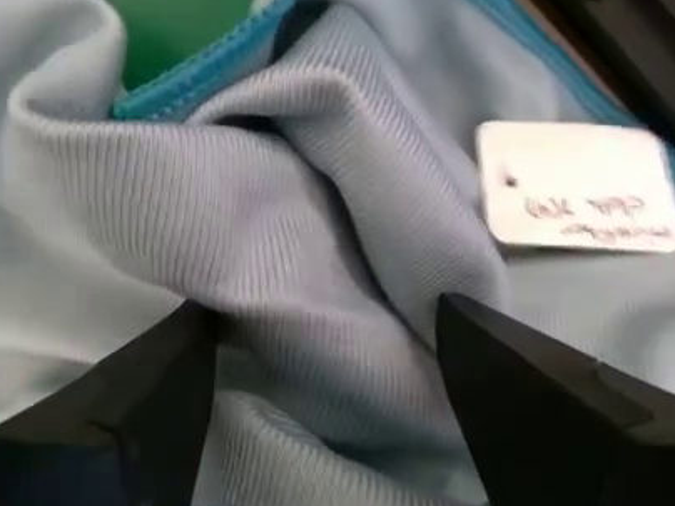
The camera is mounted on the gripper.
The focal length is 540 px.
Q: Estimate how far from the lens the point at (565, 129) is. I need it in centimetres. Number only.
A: 14.2
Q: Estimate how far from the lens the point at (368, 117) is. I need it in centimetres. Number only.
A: 10.2
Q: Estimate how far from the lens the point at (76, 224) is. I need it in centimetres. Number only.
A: 9.5
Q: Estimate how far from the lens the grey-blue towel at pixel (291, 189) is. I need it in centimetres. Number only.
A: 10.6
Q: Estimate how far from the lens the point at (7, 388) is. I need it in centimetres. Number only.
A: 11.8
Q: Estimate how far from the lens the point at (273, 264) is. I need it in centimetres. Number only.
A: 10.1
